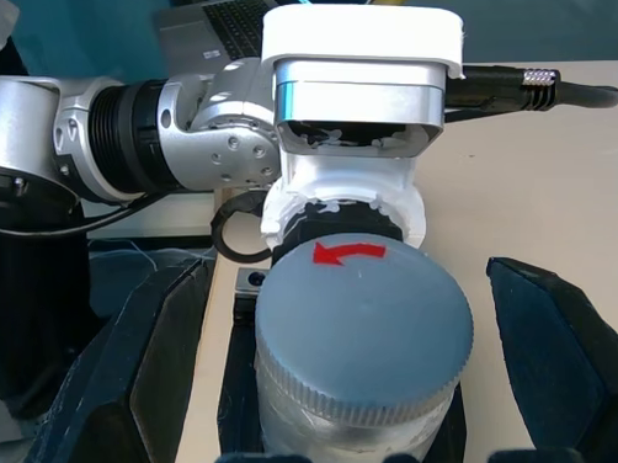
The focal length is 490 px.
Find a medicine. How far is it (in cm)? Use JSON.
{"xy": [363, 322], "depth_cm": 10.5}
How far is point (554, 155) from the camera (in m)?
0.472
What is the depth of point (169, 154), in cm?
23.0
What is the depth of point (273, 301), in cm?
11.2
